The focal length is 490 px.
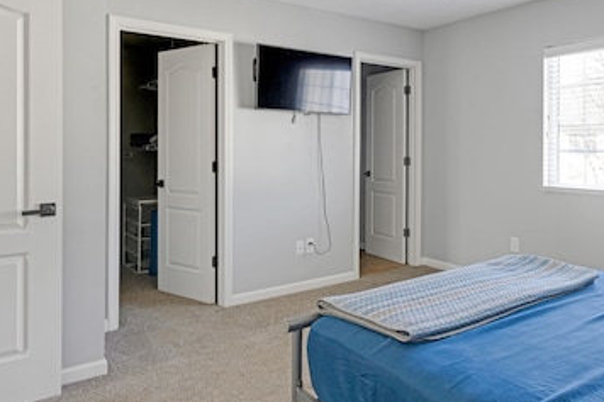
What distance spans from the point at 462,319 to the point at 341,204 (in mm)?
3068

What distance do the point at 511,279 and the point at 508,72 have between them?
2.62 metres

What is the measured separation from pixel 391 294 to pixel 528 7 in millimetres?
3152

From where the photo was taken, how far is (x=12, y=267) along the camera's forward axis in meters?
2.74

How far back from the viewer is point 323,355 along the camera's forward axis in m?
1.91

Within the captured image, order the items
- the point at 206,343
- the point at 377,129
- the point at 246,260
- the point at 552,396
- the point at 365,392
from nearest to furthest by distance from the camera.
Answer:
the point at 552,396 < the point at 365,392 < the point at 206,343 < the point at 246,260 < the point at 377,129

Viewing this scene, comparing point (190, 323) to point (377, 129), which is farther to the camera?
point (377, 129)

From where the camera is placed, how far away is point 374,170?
577 centimetres

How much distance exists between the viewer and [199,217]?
436 cm

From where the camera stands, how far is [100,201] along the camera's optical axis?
305 centimetres

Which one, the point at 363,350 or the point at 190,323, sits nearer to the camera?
the point at 363,350

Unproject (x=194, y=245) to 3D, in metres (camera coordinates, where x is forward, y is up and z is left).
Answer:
(4.42, -0.35, 0.87)

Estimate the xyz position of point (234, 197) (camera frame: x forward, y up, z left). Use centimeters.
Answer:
(421, 4, 52)

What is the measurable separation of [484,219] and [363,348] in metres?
3.15

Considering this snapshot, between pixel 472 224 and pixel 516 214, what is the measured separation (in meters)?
0.53

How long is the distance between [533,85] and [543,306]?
2.64 metres

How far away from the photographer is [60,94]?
109 inches

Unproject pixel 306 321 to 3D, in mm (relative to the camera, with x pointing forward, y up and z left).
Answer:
(2017, -466, -32)

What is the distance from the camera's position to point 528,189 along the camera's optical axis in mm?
4024

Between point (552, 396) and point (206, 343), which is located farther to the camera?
point (206, 343)

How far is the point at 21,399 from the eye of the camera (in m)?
2.83

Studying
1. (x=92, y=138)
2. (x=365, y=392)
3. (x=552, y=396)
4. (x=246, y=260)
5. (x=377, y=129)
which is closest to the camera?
(x=552, y=396)

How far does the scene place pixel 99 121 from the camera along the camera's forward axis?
9.80ft
